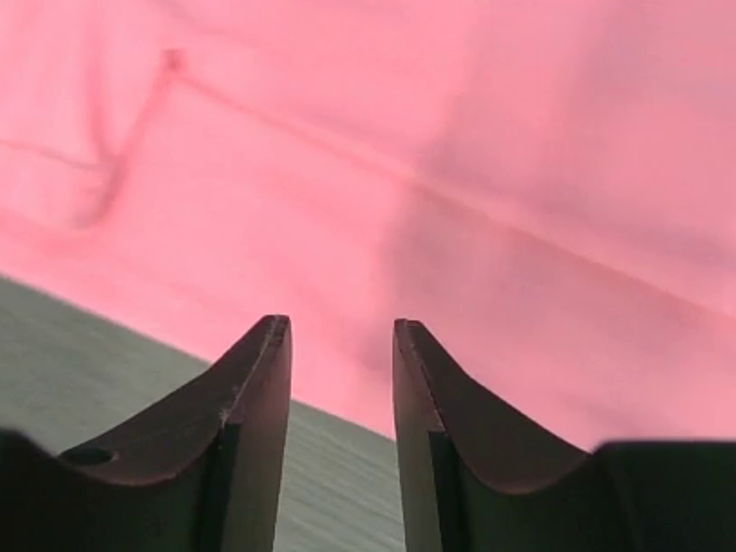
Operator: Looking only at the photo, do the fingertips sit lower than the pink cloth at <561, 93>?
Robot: yes
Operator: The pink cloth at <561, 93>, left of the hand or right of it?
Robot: right
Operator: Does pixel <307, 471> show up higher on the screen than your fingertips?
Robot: no
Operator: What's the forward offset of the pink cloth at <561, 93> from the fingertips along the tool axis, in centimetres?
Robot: 8.6
